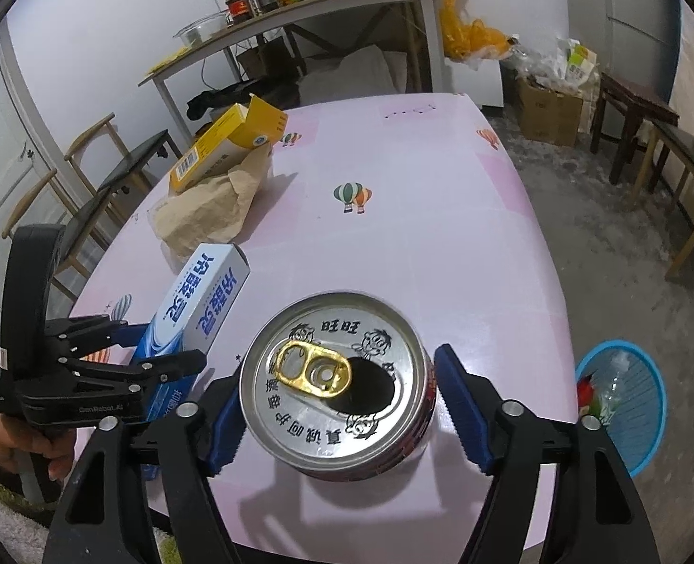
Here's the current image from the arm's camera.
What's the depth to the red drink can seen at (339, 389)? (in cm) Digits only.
7.7
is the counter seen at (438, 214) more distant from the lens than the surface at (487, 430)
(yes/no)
yes
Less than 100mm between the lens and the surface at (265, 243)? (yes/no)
no
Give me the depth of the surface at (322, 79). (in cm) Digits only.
107.5
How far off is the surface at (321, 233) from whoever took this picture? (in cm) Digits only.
25.3
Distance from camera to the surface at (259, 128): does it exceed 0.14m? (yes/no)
yes
